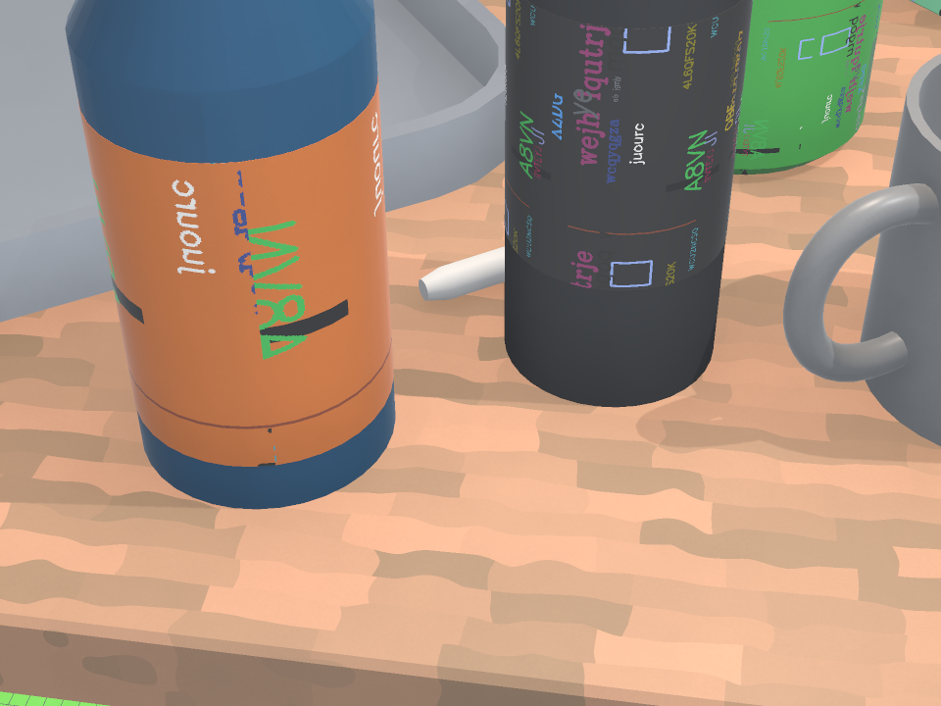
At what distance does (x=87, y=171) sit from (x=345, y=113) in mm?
200

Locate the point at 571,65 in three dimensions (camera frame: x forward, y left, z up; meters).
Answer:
(0.377, -0.024, 0.067)

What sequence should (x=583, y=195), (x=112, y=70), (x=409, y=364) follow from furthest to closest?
(x=409, y=364) > (x=583, y=195) > (x=112, y=70)

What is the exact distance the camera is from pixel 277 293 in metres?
0.369

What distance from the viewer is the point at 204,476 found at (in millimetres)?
406

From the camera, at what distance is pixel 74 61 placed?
0.350 metres

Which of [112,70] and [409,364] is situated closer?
[112,70]

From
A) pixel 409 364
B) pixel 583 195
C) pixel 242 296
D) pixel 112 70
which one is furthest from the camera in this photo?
pixel 409 364

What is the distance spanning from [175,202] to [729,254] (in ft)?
0.663

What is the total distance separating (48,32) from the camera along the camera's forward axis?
601 mm

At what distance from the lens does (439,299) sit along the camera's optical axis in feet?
1.553

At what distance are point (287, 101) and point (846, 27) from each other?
225 millimetres

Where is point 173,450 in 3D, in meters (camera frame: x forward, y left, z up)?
(0.407, 0.075, -0.025)

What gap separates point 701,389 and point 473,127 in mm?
123

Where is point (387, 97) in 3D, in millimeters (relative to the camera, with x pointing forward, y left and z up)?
(562, 29, 89)

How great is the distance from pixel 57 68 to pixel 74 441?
0.657ft

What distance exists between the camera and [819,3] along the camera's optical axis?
485 millimetres

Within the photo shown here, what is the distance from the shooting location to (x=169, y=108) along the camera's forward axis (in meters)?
0.337

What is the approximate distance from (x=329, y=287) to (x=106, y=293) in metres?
0.130

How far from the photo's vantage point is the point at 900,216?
388mm

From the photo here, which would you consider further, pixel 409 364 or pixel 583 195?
pixel 409 364

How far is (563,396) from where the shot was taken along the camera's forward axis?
1.450ft

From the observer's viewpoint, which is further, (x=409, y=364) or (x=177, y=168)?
(x=409, y=364)
